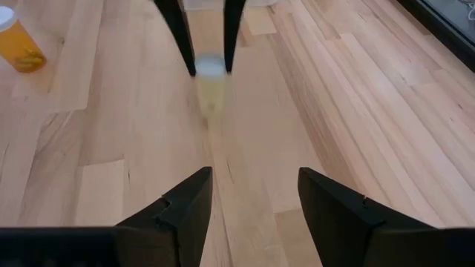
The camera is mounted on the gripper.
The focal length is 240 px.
[request] What translation of the gripper, in its own frame, lands the fingertips on the orange bottle at (18, 44) in cm? Digits only. Positive means left and up and forward.
[reply] 28.2, 5.7, 22.0
